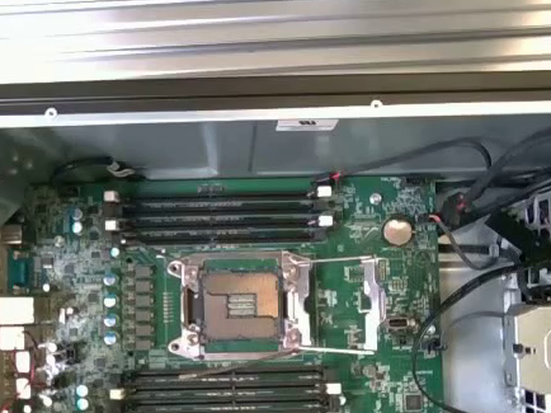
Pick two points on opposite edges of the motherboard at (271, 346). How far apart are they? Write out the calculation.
Physical size ~ 27.2 cm
Opposite edges: (32, 368), (413, 334)
Size in pixels = sqrt((413 - 32)**2 + (368 - 334)**2) = 383 px
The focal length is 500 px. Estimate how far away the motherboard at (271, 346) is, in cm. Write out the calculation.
Distance from the camera = focal length * physical size / size in pixels = 500 * 27.2 / 383 = 35.5 cm
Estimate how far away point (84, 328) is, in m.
0.358
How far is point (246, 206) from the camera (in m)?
0.359
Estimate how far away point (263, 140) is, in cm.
27.5
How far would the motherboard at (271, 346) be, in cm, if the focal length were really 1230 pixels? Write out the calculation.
Distance from the camera = focal length * physical size / size in pixels = 1230 * 27.2 / 383 = 87.4 cm
